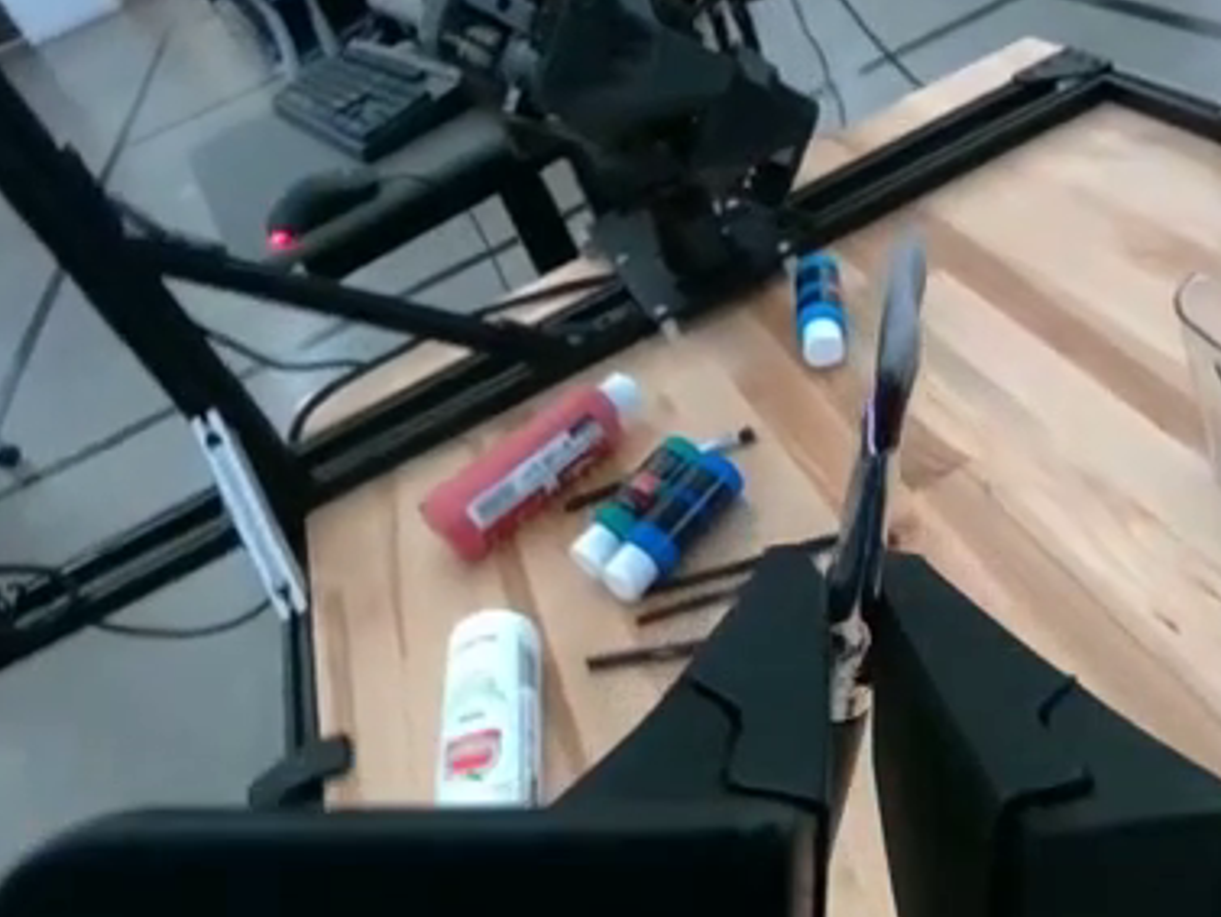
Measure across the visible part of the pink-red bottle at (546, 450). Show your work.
Actual span ≈ 16.2 cm
Endpoints: (443, 535), (633, 379)
Span in pixels = sqrt((633 - 443)^2 + (535 - 379)^2) = 246 px
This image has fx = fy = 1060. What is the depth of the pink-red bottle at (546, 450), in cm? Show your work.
Distance = focal length * actual span / span in pixels = 1060 * 16.2 / 246 = 69.8 cm
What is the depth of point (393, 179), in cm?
108.4
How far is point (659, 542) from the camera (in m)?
0.597
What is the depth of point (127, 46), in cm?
532.6
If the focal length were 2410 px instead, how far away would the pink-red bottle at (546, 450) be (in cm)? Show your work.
Distance = focal length * actual span / span in pixels = 2410 * 16.2 / 246 = 158.7 cm
